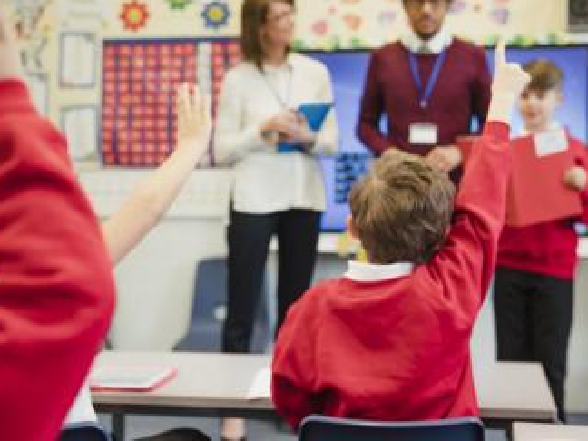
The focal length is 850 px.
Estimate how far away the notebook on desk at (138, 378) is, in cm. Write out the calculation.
Opposite edges: (89, 377), (172, 378)
Real size ~ 20.2 cm
Size in the image = sqrt((172 - 89)**2 + (378 - 377)**2) = 83 px
Depth = focal length * real size / size in the image = 850 * 20.2 / 83 = 206.9 cm
